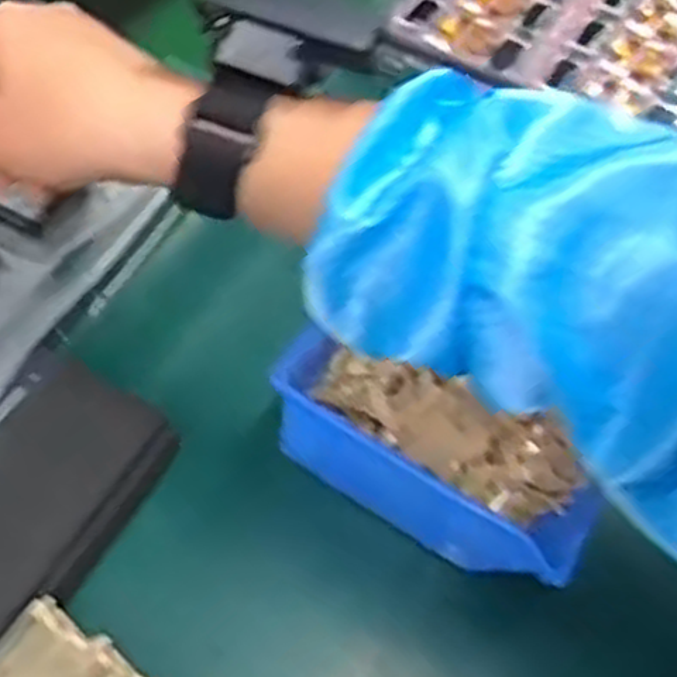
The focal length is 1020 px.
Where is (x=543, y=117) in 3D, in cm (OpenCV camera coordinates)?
(6.4, -7.0, 32.1)

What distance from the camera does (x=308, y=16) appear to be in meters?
0.328

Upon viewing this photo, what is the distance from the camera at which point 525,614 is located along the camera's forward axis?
0.430 metres

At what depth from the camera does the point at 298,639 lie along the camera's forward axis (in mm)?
410

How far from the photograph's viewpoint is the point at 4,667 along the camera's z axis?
1.216ft

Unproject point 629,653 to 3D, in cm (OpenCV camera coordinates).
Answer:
(11.0, 11.7, 42.0)

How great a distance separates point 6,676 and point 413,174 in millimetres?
225

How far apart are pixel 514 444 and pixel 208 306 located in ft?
0.491

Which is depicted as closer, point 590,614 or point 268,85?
point 268,85

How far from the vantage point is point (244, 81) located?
328 millimetres

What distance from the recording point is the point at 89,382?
0.425 metres

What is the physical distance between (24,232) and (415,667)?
243mm

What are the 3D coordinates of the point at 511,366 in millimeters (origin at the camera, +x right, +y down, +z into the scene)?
(55, 7, 339)

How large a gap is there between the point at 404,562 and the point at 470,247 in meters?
0.170

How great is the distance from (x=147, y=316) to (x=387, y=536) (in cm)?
15.0

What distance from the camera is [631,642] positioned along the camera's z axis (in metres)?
0.422

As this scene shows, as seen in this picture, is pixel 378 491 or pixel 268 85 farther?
pixel 378 491

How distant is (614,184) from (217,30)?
0.134 metres

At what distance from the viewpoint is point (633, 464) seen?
0.339 meters

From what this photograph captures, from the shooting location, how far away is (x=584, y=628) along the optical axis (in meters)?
0.426

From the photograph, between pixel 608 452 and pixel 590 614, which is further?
pixel 590 614
